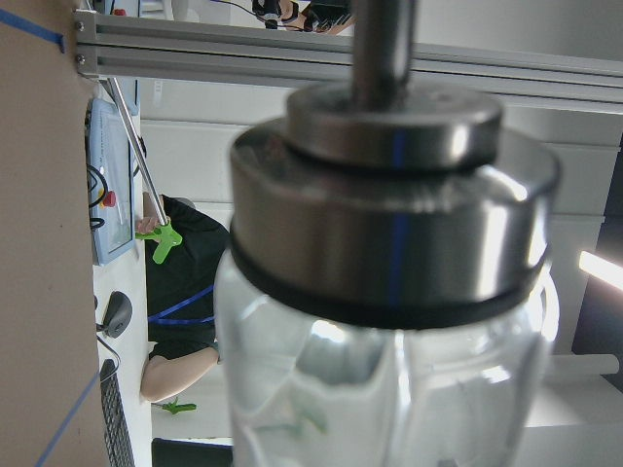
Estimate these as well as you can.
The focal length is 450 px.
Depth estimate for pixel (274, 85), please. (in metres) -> 0.509
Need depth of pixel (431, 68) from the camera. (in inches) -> 21.3
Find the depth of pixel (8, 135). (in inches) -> 14.3
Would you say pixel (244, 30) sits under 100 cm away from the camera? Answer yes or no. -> Yes.
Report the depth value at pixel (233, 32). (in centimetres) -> 48.7
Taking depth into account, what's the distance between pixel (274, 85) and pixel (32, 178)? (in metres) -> 0.261
